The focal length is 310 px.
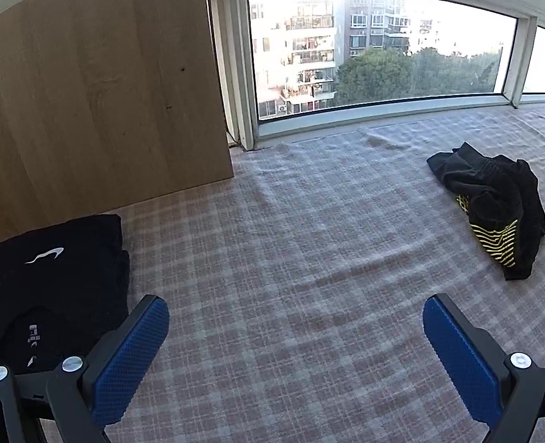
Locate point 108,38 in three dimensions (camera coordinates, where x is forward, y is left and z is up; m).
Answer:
(0.366, 0.261, 0.277)

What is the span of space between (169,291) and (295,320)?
173mm

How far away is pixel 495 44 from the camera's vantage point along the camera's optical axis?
0.607m

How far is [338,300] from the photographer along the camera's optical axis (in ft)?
1.213

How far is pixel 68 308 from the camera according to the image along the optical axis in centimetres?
31.0

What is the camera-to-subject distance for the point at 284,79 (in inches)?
22.81

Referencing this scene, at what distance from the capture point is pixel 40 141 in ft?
1.376

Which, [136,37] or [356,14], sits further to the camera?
[356,14]

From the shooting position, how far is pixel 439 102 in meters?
0.683

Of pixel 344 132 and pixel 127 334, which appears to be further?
pixel 344 132

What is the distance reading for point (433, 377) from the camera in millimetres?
281

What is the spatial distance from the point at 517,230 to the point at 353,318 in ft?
0.894

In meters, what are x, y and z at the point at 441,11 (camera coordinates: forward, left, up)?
(0.522, -0.393, 0.499)

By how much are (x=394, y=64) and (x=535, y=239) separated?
1.619ft

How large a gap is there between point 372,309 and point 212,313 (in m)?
0.199

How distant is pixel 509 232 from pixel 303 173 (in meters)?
0.366

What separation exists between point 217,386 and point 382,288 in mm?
235

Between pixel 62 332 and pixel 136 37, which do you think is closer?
pixel 62 332

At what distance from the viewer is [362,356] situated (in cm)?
31.4

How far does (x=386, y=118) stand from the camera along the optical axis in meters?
0.655

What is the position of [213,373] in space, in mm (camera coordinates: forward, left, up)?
(314, 68, -172)

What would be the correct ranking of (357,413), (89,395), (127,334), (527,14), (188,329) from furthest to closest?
(527,14) → (188,329) → (357,413) → (127,334) → (89,395)

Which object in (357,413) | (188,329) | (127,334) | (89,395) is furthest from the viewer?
(188,329)
